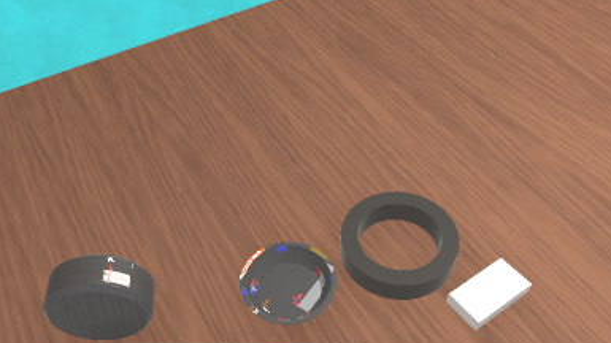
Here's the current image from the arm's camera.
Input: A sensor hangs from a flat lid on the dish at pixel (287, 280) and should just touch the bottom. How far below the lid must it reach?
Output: 0.015 metres
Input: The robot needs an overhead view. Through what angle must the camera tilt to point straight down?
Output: 44 degrees
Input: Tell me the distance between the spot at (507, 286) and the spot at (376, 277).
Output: 0.113 metres
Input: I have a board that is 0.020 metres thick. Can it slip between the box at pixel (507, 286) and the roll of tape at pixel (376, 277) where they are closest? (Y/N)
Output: N
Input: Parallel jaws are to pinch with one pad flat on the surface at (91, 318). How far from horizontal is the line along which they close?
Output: 0 degrees
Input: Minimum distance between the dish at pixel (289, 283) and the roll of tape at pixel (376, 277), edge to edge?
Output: 0.014 metres
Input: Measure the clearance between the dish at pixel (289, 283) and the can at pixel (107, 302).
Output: 0.072 metres
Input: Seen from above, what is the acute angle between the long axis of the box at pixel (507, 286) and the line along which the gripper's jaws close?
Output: 34 degrees
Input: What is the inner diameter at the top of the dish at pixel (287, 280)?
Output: 0.077 metres
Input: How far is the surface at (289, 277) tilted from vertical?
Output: 90 degrees
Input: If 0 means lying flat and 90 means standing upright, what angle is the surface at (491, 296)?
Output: 0 degrees
